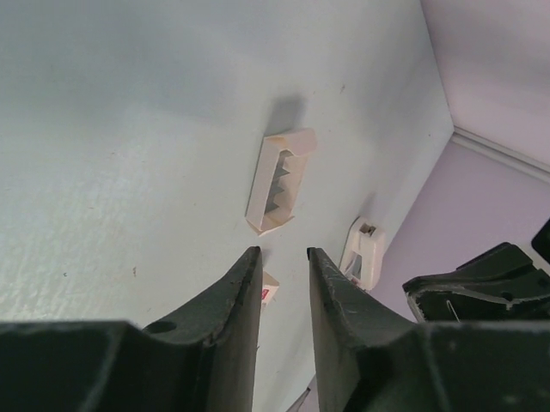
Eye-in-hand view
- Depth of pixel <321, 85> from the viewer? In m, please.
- About 0.215 m
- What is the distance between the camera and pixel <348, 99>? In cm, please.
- About 25.4 cm
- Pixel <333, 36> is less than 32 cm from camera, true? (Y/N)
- Y
